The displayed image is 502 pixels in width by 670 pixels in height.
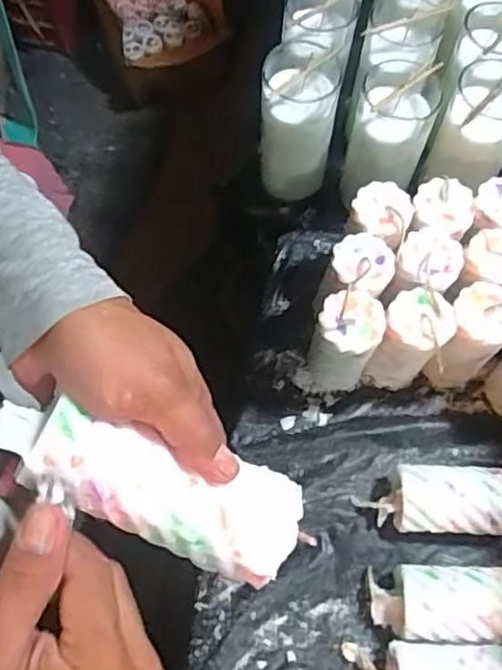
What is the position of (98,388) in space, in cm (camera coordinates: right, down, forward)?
(-6.9, 2.2, 29.1)

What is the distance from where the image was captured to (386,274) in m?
0.53

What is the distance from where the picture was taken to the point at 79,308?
0.968ft

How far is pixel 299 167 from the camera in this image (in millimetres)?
622

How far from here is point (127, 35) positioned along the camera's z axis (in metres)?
1.43

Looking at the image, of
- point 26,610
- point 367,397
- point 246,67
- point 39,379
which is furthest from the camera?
point 246,67

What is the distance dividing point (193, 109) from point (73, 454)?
1309mm

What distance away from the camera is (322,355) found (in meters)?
0.54

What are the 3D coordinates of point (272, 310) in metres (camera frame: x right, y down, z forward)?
(0.022, -0.028, 0.648)

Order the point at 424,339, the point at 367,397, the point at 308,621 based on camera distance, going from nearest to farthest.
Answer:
the point at 424,339 < the point at 308,621 < the point at 367,397

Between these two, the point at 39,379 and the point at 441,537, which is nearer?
the point at 39,379

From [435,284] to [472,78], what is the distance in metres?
0.22

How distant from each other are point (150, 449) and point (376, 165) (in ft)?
1.31

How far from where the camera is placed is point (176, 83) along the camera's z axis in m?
1.44

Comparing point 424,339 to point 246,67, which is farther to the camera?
point 246,67

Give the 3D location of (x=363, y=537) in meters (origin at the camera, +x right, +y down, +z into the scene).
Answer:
(0.097, 0.169, 0.579)

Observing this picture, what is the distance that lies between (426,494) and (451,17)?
1.450 ft

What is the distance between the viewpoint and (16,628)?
0.28m

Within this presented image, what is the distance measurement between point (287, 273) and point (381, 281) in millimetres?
151

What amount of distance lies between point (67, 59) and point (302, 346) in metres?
1.30

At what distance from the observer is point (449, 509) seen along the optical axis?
55.2 centimetres

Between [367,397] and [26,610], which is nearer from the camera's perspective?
[26,610]

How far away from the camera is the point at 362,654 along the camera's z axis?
54.8 centimetres
